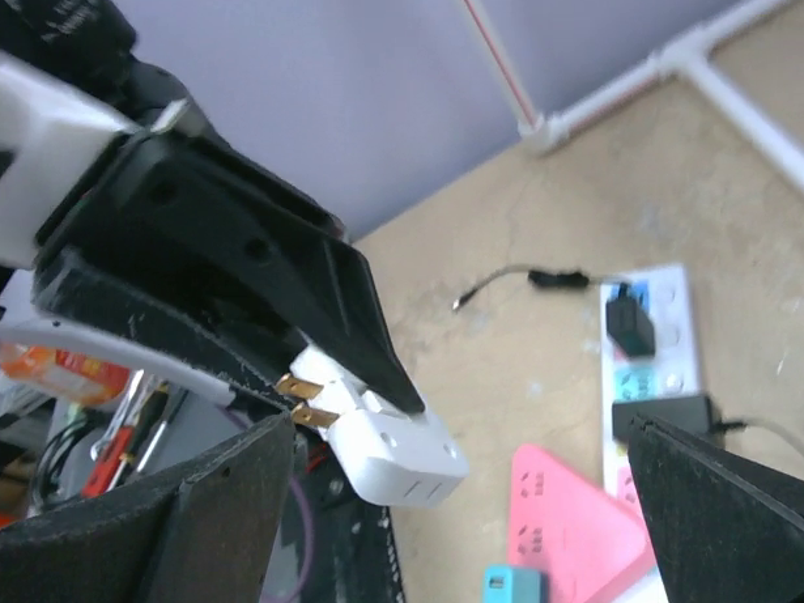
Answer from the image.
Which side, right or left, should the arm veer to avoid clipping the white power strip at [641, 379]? left
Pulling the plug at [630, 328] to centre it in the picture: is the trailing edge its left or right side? right
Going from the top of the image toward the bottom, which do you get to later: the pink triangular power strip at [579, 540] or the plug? the pink triangular power strip
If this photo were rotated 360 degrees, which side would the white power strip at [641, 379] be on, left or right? right
